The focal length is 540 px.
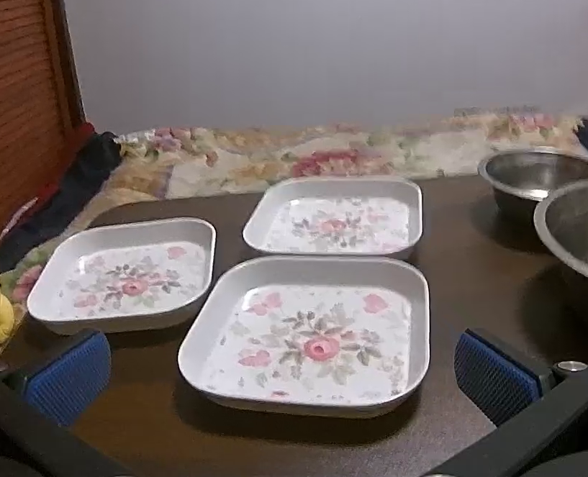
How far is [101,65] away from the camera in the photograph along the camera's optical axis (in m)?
2.190

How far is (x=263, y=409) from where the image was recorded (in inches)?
11.11

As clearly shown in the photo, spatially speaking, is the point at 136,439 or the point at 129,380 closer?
the point at 136,439

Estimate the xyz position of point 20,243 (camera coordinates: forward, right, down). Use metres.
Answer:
(0.948, -0.529, 0.014)

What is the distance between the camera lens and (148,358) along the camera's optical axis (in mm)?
343

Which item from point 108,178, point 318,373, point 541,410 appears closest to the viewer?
point 541,410

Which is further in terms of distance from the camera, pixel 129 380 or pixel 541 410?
pixel 129 380

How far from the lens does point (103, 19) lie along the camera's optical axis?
6.875ft

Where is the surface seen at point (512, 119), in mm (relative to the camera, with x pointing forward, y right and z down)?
(1490, 654, -350)

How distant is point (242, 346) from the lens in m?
0.345

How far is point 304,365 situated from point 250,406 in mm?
48

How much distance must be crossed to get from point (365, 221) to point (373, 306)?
0.437 ft

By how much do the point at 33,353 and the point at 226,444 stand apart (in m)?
0.176

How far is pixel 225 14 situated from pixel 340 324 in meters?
2.011

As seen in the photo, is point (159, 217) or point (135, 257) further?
point (159, 217)

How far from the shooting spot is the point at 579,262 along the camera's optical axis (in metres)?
0.288

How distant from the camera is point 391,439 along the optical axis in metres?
0.266

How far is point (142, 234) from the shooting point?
0.480 metres

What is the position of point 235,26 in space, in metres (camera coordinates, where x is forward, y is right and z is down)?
(2.102, -0.241, -0.878)

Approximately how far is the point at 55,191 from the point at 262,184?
0.498 m

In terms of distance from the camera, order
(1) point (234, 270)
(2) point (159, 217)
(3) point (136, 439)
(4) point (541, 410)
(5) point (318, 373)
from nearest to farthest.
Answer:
(4) point (541, 410)
(3) point (136, 439)
(5) point (318, 373)
(1) point (234, 270)
(2) point (159, 217)

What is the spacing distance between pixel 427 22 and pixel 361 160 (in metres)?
1.062

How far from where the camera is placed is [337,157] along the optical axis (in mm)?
1386
